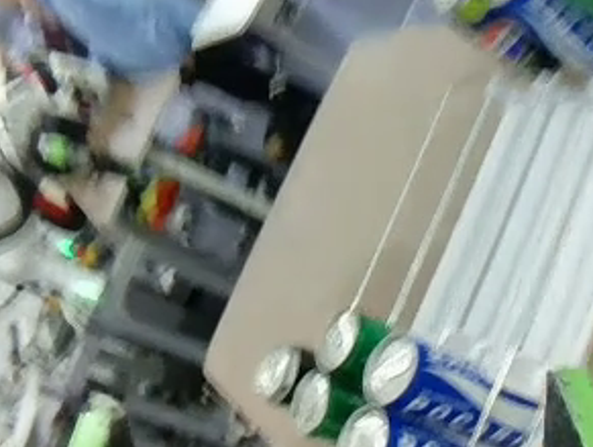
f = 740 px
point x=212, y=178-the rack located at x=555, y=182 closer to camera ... The rack located at x=555, y=182.
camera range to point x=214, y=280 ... 281 cm.
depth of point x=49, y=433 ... 283 cm.
